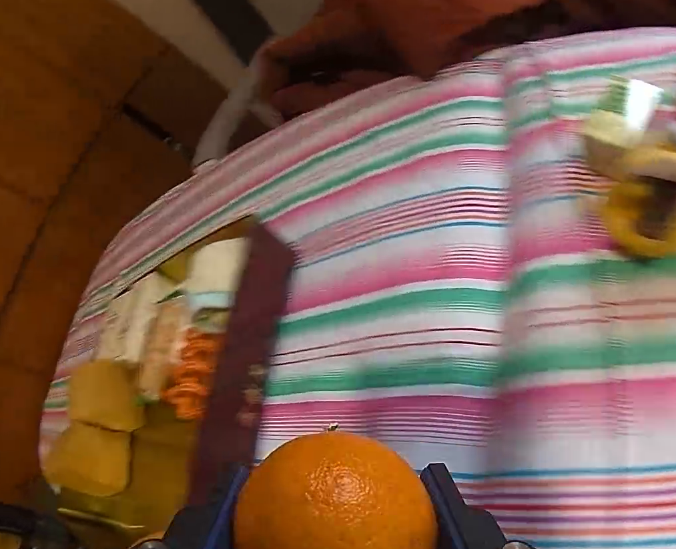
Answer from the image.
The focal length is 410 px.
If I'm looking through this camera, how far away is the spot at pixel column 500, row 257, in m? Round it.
0.23 m
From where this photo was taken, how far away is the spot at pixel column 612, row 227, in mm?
164 mm
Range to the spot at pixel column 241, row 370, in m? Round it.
0.25 m
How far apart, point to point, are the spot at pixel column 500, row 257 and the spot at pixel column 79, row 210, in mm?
1038 mm
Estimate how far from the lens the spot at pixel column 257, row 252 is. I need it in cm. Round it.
29 cm
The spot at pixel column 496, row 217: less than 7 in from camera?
No
